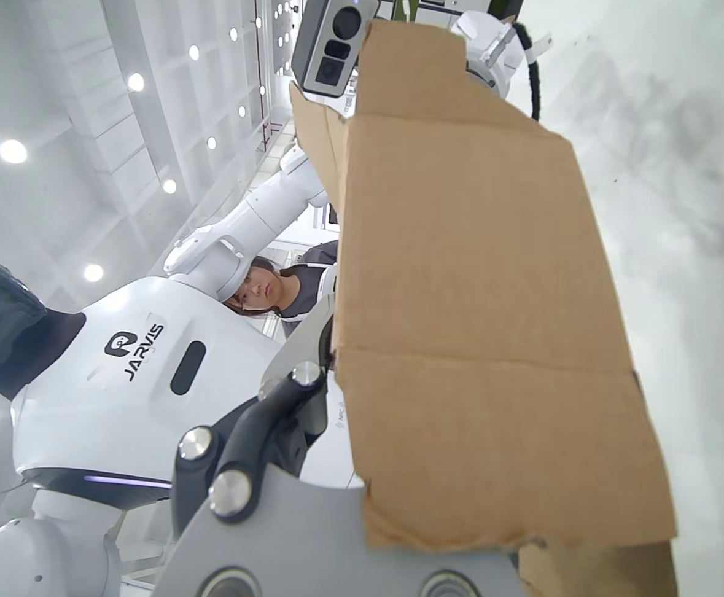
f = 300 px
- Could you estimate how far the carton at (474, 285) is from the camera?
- In camera coordinates, the carton at (474, 285) has a depth of 0.07 m.
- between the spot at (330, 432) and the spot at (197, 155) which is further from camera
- Of the spot at (330, 432) and the spot at (197, 155), the more distant from the viewpoint is the spot at (197, 155).
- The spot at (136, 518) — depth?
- The spot at (136, 518) sits 3.58 m from the camera.
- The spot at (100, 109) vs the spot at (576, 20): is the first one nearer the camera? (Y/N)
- N.
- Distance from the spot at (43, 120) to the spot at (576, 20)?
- The distance separating the spot at (576, 20) and the spot at (43, 120) is roughly 5.19 m.
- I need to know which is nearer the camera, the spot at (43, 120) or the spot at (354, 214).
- In the depth comparison of the spot at (43, 120) and the spot at (354, 214), the closer one is the spot at (354, 214).
